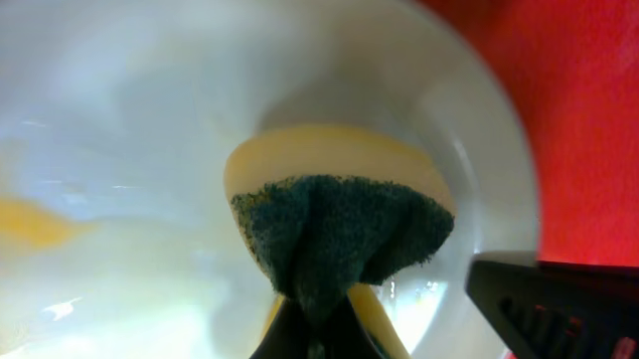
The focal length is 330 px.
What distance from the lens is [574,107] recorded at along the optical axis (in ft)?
0.43

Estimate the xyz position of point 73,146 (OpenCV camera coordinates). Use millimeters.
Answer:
(-65, -9, 86)

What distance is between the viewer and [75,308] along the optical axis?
0.319 feet

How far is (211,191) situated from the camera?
4.00 inches

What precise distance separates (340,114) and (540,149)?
0.288 feet

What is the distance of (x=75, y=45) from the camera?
7.8 centimetres

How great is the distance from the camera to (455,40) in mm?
103

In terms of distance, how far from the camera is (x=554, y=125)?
0.427ft

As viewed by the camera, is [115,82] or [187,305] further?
[187,305]

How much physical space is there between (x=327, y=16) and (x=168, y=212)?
0.246ft

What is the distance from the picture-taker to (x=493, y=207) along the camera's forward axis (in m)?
0.12

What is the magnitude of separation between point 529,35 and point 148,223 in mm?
144

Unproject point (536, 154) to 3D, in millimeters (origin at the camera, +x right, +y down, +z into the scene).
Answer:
(88, -10, 132)

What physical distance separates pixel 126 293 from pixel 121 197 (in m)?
0.03

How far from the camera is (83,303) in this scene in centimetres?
9.8

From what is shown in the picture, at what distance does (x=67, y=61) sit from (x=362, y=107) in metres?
0.08

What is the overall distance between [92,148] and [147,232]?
0.03 m

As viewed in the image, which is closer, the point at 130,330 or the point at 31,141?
the point at 31,141

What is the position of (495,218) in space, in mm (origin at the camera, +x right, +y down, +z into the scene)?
(66, 15, 122)

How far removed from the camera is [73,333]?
0.320ft
